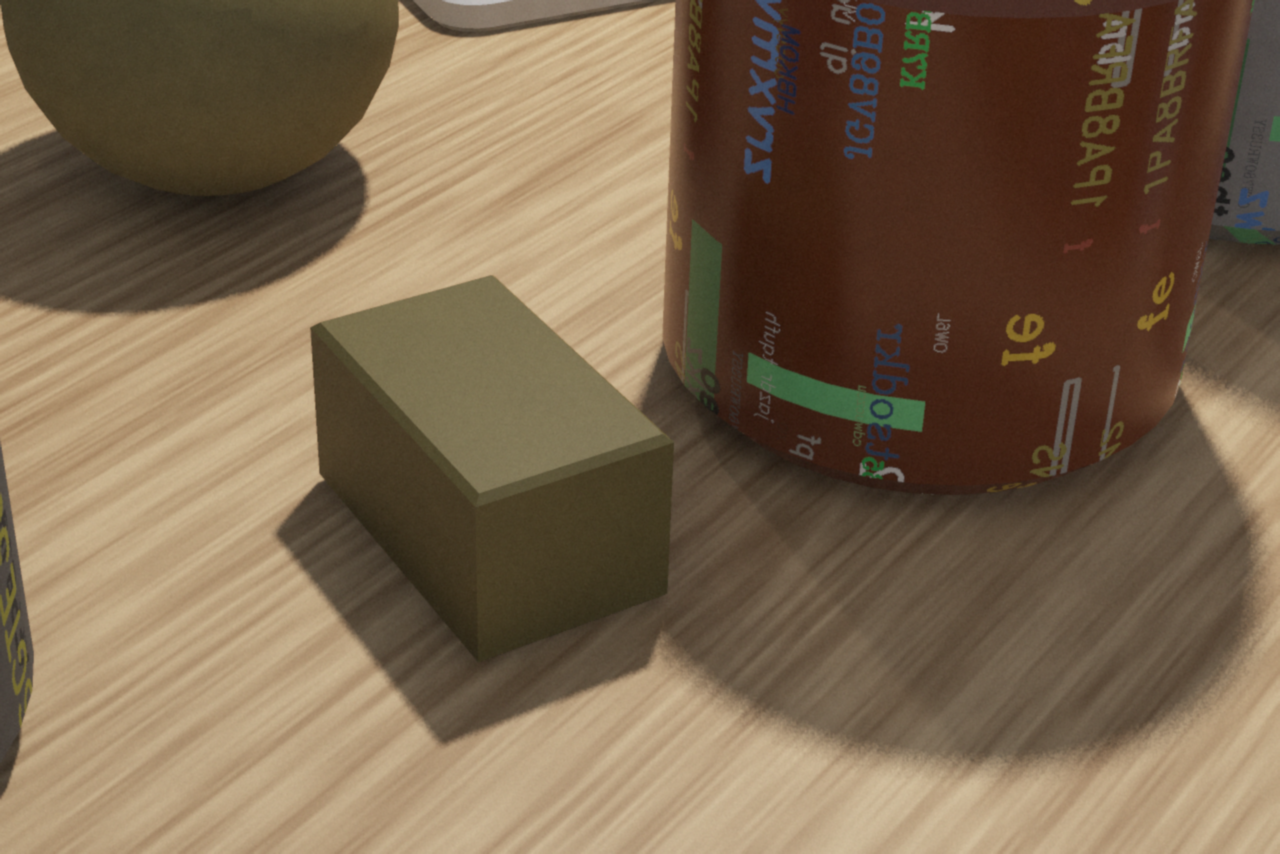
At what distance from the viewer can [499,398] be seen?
298 millimetres

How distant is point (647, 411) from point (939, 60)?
8.3 cm

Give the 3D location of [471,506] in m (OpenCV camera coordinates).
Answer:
(-0.021, 0.010, 0.281)

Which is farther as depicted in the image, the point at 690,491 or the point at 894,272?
the point at 690,491

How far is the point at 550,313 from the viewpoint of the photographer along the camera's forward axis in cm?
36.8

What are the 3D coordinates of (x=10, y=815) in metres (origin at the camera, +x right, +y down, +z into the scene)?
(-0.075, 0.046, 0.270)

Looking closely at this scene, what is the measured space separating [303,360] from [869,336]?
0.312 ft

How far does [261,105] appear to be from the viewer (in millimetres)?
364

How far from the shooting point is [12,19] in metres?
0.369

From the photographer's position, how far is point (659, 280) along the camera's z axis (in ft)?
1.240

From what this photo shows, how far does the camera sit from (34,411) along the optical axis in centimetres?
34.1

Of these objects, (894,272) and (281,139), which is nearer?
(894,272)

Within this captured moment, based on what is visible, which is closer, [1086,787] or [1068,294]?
[1086,787]

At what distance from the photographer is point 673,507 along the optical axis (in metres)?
0.325

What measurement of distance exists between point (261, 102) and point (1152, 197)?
0.472 feet

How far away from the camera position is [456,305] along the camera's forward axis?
1.041 feet

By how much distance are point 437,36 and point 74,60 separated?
109 mm
